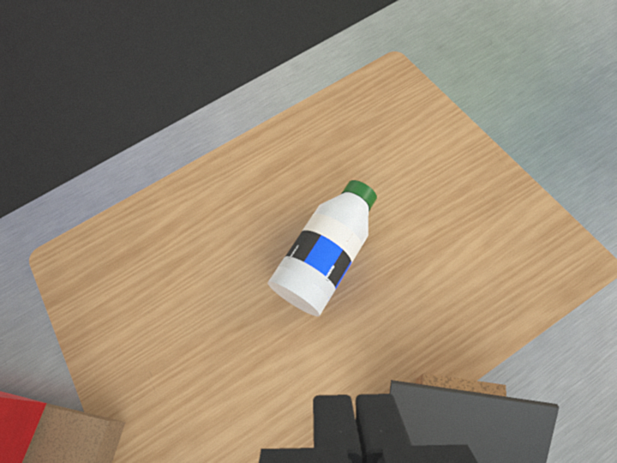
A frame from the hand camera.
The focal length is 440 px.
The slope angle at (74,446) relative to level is 0 degrees.
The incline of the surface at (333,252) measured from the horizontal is 31 degrees.
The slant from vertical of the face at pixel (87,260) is 90 degrees.
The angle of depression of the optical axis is 65 degrees.
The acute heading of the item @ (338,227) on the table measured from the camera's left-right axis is 58 degrees.
